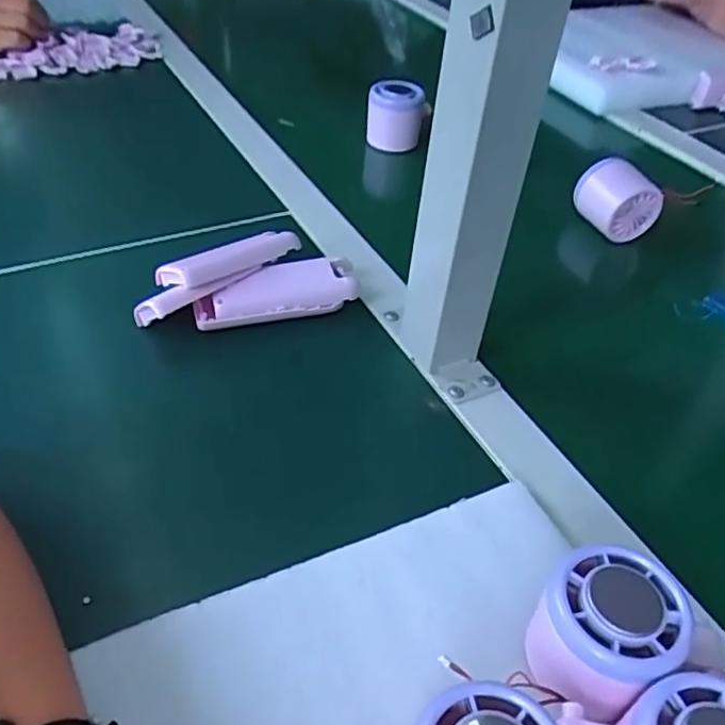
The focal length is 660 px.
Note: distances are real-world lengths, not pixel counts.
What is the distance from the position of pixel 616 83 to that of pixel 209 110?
526 millimetres

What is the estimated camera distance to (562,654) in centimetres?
26.6

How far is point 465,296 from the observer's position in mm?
409

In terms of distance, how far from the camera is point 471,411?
0.434m

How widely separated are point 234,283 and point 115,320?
30.0 cm

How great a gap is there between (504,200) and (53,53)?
0.703 metres

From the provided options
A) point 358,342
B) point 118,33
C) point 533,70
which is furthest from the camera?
point 118,33

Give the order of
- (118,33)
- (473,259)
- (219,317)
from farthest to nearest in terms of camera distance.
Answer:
(118,33) > (219,317) > (473,259)

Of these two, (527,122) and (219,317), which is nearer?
(527,122)

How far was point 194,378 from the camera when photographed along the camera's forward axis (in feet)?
2.428

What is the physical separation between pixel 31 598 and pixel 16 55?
31.30 inches

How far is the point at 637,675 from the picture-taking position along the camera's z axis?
251 mm

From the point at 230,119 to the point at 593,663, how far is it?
2.841 feet

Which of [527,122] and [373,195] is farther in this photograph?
[373,195]

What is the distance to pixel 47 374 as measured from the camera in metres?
0.758

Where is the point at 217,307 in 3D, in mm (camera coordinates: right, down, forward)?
(-100, -38, 457)

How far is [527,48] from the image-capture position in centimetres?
30.2

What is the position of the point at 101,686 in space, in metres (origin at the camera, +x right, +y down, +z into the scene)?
(-0.111, 0.138, 0.281)

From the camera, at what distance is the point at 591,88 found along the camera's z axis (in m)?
0.753

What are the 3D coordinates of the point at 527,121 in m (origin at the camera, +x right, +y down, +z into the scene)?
(0.082, -0.119, 0.331)

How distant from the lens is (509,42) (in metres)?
0.294

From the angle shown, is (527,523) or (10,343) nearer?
(527,523)

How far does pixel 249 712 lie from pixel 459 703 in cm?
9.7
